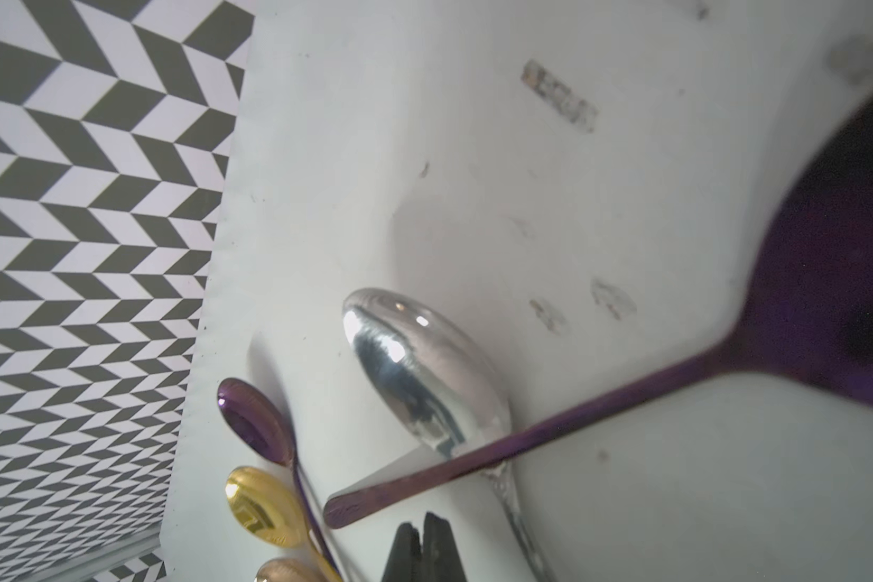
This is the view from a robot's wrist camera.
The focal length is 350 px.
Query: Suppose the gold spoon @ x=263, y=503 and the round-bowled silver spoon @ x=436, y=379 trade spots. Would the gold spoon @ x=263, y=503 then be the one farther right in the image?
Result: yes
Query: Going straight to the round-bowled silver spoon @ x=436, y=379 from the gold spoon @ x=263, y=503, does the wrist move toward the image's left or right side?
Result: right
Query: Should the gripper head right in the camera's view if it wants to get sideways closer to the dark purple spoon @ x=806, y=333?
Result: yes
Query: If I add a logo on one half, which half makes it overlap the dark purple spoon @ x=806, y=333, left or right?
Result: right
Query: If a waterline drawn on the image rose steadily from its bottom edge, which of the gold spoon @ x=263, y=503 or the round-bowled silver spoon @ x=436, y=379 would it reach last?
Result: the round-bowled silver spoon
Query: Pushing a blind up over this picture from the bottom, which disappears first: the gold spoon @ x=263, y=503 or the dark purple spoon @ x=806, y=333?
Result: the gold spoon
